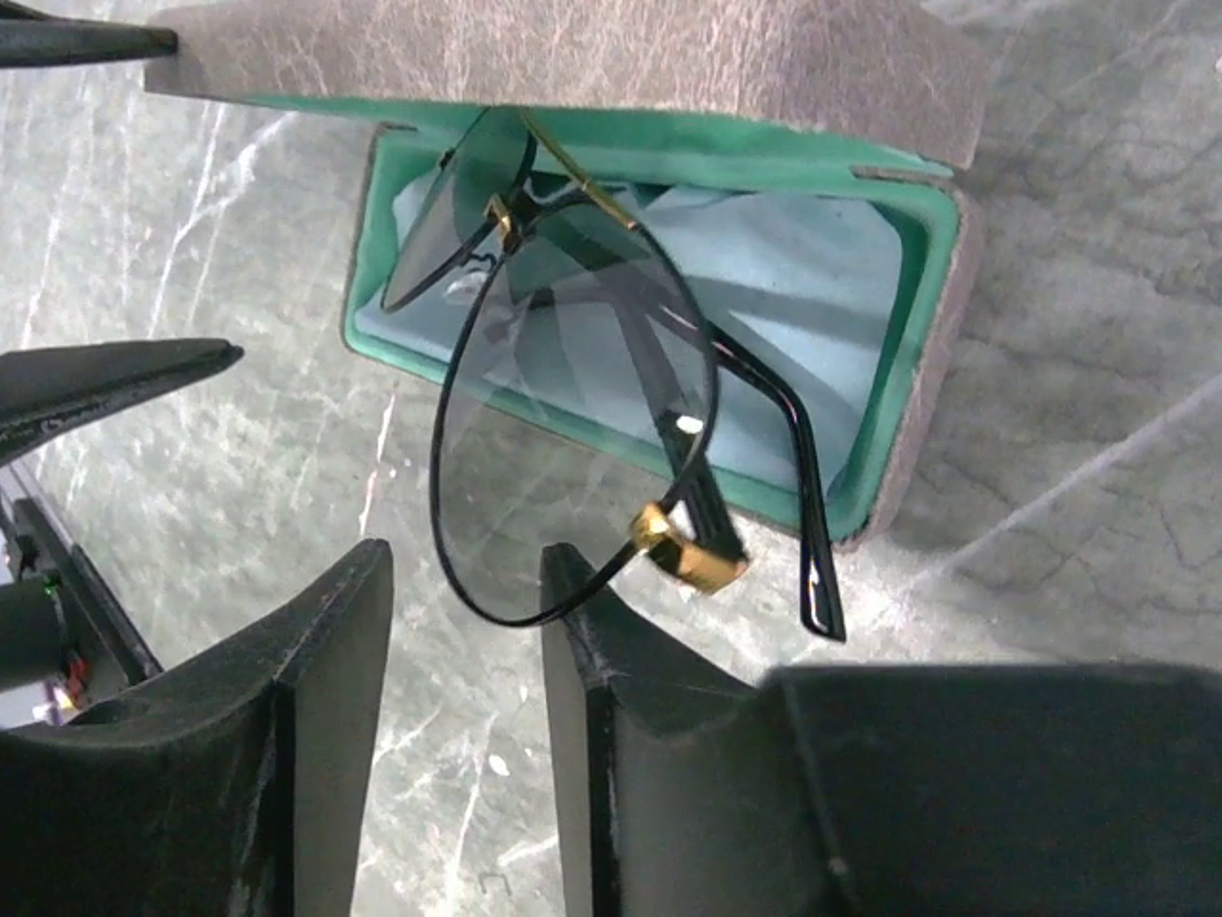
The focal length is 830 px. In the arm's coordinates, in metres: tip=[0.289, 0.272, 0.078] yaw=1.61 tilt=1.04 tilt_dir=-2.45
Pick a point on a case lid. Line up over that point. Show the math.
Case lid: pixel (850, 67)
Going straight down, the gripper lands at: (680, 512)
Error right in the picture ≈ 0.067 m
Error up in the picture ≈ 0.068 m
Picture right, in the arm's axes = (cos(yaw), sin(yaw)) = (cos(1.61), sin(1.61)) = (-0.039, 0.999)
Picture up, in the arm's axes = (-sin(yaw), cos(yaw)) = (-0.999, -0.039)
Move = error right × picture right + error up × picture up = 0.067 × (-0.039, 0.999) + 0.068 × (-0.999, -0.039) = (-0.071, 0.064) m
Goal = tip + move = (0.289, 0.272) + (-0.071, 0.064) = (0.218, 0.336) m
Distance to move = √((-0.071)² + 0.064²) = 0.096 m
Lined up to begin with (within 0.02 m)? 0.096 ≥ 0.02, so no
